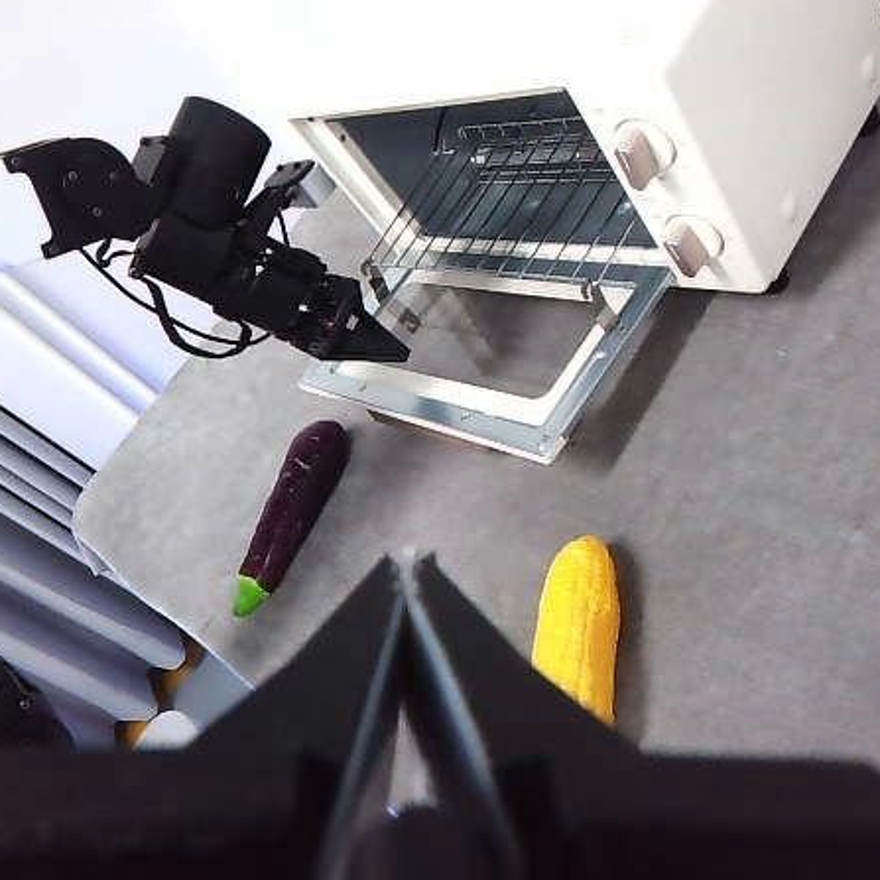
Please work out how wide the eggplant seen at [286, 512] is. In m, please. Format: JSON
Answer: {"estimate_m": 0.04}
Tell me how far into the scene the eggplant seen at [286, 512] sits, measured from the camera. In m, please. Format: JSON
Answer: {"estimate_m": 0.68}
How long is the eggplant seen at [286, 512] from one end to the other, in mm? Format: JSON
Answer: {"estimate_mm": 166}
